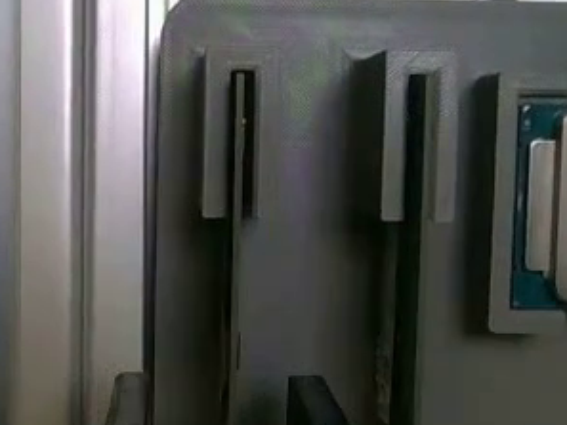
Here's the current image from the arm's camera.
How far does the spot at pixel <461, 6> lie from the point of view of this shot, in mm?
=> 182 mm, roughly.
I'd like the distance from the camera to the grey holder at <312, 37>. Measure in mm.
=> About 176 mm from the camera.
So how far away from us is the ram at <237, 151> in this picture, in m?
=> Its depth is about 0.152 m.
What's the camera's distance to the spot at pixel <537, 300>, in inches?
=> Looks like 7.0 in.
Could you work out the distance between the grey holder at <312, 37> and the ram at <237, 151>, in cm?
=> They're about 4.0 cm apart.
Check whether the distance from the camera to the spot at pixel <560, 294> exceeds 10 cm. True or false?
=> True.
